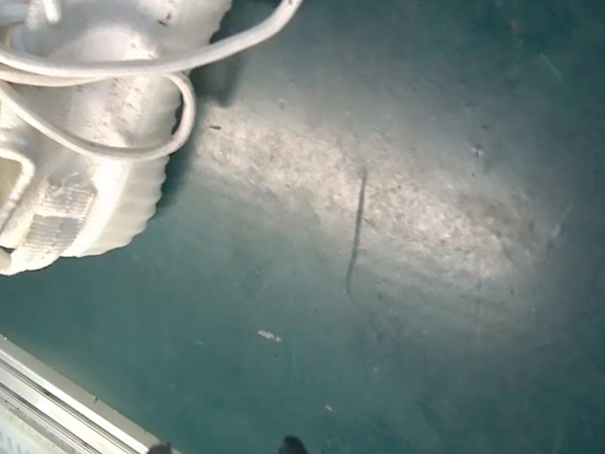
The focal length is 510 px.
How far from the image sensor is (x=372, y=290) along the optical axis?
0.215 meters

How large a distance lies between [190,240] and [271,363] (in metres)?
0.070

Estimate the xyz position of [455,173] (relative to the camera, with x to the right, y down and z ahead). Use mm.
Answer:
(49, -18, 181)

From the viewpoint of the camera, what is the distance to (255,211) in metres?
0.216

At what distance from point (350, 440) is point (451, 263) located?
11.0 centimetres

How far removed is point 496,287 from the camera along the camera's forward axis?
196mm

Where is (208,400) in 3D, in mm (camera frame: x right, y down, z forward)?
(-55, 91, 289)

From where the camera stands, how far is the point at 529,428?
0.726 feet

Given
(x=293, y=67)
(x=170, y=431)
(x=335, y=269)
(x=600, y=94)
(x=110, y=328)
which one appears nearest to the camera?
(x=600, y=94)

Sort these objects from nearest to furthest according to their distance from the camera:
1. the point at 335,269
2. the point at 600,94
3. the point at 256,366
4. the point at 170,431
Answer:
the point at 600,94
the point at 335,269
the point at 256,366
the point at 170,431

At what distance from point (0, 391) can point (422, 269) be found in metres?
0.366

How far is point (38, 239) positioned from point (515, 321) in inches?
7.01

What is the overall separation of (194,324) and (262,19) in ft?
0.503

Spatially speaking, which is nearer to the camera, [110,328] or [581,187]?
[581,187]

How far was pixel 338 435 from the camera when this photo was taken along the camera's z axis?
26.3cm

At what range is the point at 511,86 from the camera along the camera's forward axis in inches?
6.38

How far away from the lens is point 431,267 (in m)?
0.201

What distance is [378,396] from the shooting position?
241mm

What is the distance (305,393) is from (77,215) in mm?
137

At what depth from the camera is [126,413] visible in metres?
0.330

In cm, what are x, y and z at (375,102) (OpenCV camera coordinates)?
(2.3, -4.1, 17.7)

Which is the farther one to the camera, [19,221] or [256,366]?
[256,366]

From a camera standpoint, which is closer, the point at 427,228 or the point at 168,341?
the point at 427,228
